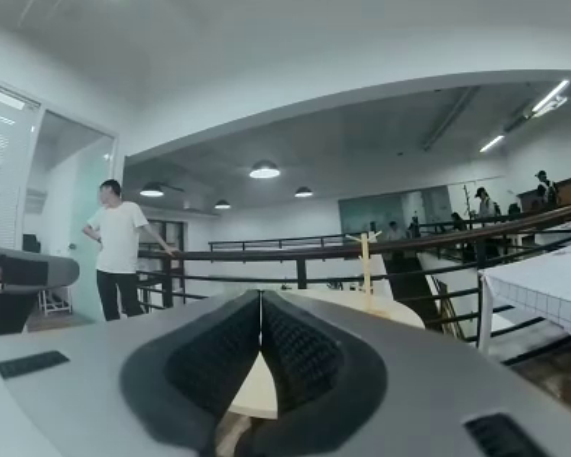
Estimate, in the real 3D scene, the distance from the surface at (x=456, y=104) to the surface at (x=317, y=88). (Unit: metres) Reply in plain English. Measured point to point, the surface at (x=456, y=104) and the surface at (x=317, y=88) are 4.384 metres apart.
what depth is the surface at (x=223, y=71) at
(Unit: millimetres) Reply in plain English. In camera coordinates, the surface at (x=223, y=71) has a depth of 1807 millimetres.
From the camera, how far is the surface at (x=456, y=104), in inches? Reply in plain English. Looking through the camera, the surface at (x=456, y=104) is about 145.0 inches away.
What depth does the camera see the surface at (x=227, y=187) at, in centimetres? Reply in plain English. Looking through the camera, the surface at (x=227, y=187) is about 722.3 centimetres away.
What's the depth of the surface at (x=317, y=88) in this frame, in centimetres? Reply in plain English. Seen from the camera, the surface at (x=317, y=88) lies at a depth of 152.7 centimetres.
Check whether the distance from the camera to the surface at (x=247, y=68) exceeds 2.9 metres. no
